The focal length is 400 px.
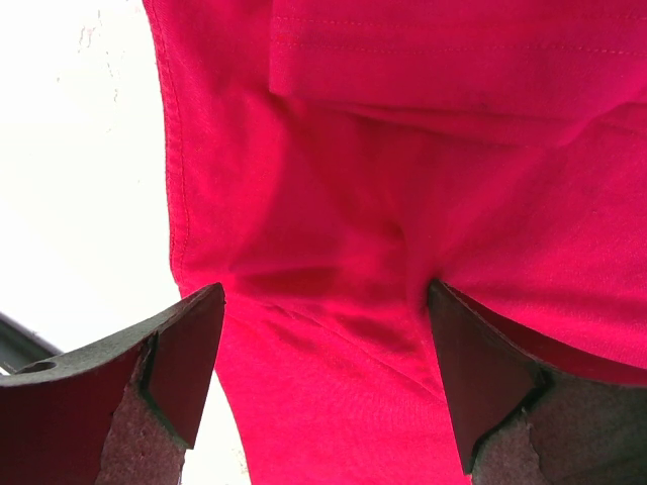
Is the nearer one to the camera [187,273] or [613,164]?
[613,164]

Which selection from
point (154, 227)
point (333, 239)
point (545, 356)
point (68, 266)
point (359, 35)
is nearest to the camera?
point (545, 356)

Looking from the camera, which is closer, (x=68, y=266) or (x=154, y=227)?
(x=154, y=227)

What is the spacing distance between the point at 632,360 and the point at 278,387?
0.147 m

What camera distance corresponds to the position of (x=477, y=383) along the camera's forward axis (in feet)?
0.333

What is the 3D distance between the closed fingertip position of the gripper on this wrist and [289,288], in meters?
0.019

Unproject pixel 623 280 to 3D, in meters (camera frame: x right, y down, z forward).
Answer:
(0.099, 0.012, 0.133)

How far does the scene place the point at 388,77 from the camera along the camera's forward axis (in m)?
0.121

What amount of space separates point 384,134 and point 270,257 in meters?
0.064

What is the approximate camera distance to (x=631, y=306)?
136 mm

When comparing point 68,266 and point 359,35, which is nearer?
point 359,35

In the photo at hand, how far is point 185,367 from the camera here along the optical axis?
0.110 metres

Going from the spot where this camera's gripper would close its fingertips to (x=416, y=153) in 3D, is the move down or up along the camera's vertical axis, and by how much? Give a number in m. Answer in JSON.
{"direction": "up", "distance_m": 0.049}

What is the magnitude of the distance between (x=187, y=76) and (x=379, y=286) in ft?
0.339

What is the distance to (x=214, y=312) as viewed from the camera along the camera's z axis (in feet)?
0.450

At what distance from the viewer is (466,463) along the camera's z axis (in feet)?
0.363

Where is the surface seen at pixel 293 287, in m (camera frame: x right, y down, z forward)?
(-0.014, 0.018, 0.161)

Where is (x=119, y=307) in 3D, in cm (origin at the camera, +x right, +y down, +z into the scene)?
(-10.8, 3.3, 20.2)

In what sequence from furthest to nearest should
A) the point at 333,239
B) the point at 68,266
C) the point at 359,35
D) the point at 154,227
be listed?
the point at 68,266
the point at 154,227
the point at 333,239
the point at 359,35

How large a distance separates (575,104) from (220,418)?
217 mm

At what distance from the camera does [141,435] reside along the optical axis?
8.4 centimetres

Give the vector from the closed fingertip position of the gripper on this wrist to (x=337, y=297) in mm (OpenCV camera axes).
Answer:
(5, 3, 8)

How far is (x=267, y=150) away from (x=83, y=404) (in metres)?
0.101

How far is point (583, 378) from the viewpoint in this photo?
0.200ft

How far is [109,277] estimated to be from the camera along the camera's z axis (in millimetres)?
195

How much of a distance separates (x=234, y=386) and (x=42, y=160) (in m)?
0.139

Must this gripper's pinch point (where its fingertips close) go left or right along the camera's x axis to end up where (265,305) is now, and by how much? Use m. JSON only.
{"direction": "left", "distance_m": 0.026}
